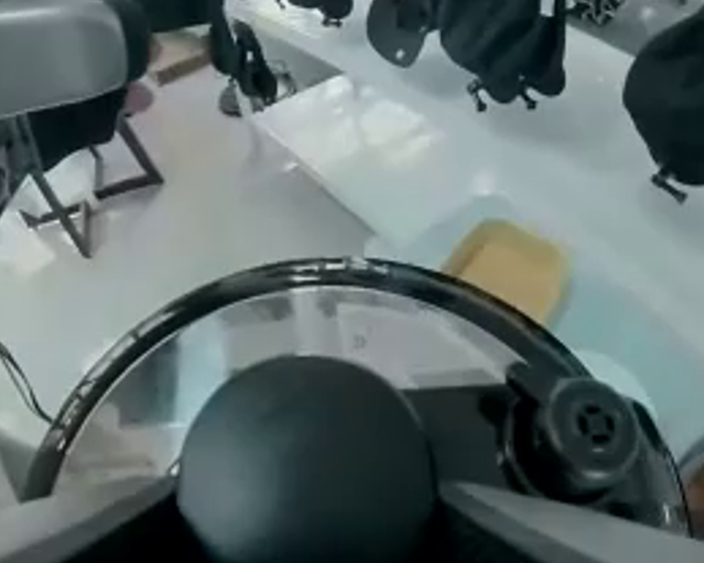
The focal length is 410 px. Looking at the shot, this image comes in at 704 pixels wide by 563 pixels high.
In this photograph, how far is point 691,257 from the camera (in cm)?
49.1

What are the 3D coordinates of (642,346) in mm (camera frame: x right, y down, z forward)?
(323, 71, 406)

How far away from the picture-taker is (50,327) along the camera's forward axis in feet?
4.12

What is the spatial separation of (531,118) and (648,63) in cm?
31.6

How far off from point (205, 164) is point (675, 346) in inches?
69.88

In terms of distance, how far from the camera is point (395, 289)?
15.4 centimetres

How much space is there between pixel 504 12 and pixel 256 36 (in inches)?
37.20

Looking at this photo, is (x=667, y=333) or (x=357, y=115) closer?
(x=667, y=333)

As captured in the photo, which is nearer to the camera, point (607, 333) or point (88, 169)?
point (607, 333)

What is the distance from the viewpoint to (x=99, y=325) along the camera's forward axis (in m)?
1.26

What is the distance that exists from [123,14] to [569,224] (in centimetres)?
56.9

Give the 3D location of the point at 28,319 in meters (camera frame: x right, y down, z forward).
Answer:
(-1.215, 0.142, 1.276)

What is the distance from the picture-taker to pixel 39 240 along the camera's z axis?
1.49 m

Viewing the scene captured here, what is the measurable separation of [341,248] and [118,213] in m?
0.98

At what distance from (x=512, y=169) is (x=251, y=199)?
117.3 centimetres

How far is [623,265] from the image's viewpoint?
0.48 metres

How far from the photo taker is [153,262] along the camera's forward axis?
1.41m

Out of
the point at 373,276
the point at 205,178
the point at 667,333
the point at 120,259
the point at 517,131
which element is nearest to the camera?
the point at 373,276

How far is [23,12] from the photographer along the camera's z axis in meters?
0.07

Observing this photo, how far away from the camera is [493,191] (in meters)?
0.58

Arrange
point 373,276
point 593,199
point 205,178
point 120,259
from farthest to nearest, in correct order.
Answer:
1. point 205,178
2. point 120,259
3. point 593,199
4. point 373,276

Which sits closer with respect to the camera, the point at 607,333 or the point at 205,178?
the point at 607,333

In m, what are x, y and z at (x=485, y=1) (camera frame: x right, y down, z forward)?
(0.181, -0.368, 0.474)
